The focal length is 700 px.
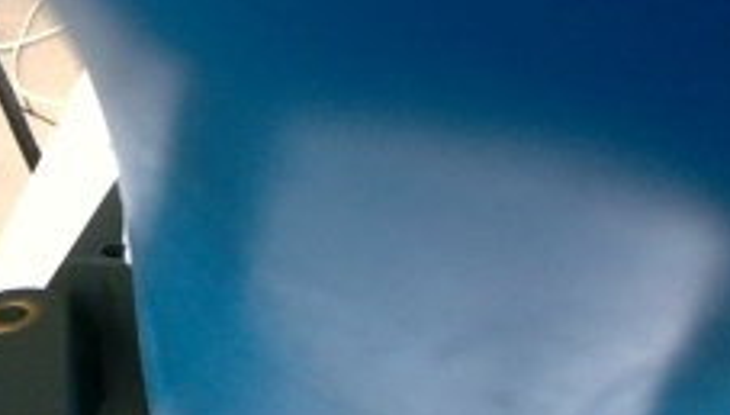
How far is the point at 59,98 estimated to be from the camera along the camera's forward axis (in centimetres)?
145.2

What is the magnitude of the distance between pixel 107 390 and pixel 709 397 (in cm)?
6.2

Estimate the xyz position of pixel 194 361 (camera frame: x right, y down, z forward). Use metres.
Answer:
(-0.017, 0.015, 0.068)

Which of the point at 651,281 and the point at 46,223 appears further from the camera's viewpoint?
the point at 46,223

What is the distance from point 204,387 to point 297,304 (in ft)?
0.061

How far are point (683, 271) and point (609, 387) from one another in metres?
0.014

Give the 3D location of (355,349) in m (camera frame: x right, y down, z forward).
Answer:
(-0.001, 0.012, 0.060)

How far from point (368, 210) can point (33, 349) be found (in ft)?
0.136

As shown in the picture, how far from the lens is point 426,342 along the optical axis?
0.058 m

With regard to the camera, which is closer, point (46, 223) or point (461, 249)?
point (461, 249)

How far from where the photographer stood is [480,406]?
6.3cm

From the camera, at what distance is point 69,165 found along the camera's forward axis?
1.250ft

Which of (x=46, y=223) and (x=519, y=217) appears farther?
(x=46, y=223)

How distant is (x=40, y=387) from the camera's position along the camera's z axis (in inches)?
2.57

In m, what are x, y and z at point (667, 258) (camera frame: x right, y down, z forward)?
(0.021, 0.003, 0.051)

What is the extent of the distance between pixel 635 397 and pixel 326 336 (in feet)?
0.088

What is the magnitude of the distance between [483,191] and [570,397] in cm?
2.4

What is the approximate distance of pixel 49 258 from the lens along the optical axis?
33.5 cm

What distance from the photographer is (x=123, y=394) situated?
0.081m

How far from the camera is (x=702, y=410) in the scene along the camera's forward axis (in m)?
0.066

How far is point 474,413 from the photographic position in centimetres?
6.4
